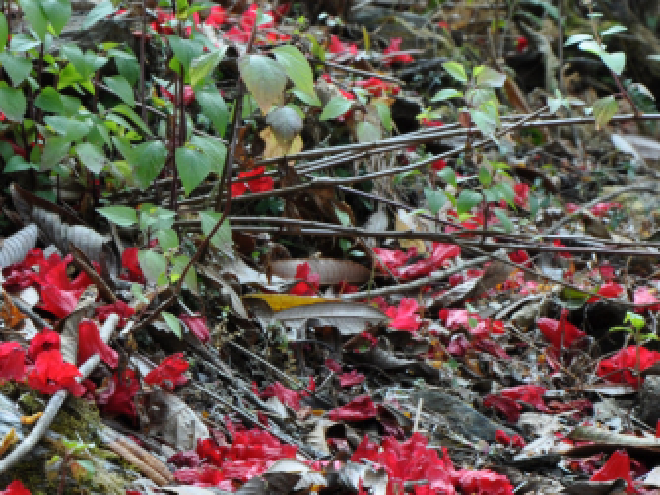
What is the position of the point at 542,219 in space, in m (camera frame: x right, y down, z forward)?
(0.80, -0.10, 4.64)

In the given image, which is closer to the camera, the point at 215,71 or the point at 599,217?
the point at 215,71

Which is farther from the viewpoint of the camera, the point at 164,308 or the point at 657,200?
the point at 657,200

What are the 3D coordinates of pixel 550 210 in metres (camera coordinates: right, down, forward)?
(0.84, -0.14, 4.69)

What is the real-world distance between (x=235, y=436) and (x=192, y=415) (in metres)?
0.12

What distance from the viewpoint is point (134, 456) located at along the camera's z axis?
8.15 ft

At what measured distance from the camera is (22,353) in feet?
8.16

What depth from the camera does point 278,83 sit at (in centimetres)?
249

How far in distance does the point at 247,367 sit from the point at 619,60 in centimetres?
129

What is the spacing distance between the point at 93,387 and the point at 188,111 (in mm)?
969

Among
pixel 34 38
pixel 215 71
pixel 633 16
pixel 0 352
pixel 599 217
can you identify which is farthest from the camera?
pixel 633 16

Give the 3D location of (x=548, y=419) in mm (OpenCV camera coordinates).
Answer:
(597, 470, 3354)

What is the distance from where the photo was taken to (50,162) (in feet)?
9.65

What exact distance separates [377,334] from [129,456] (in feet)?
3.86

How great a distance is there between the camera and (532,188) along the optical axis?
492cm

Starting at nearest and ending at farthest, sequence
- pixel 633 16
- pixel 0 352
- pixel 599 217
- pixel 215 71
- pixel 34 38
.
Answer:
pixel 0 352 → pixel 34 38 → pixel 215 71 → pixel 599 217 → pixel 633 16

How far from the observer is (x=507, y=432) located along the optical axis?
3235 millimetres

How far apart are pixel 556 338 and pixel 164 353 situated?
1354mm

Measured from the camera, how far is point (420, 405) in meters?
3.17

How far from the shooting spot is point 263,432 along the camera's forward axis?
111 inches

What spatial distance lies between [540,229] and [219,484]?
2292 mm

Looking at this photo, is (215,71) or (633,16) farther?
(633,16)

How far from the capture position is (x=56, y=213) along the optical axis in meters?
3.09
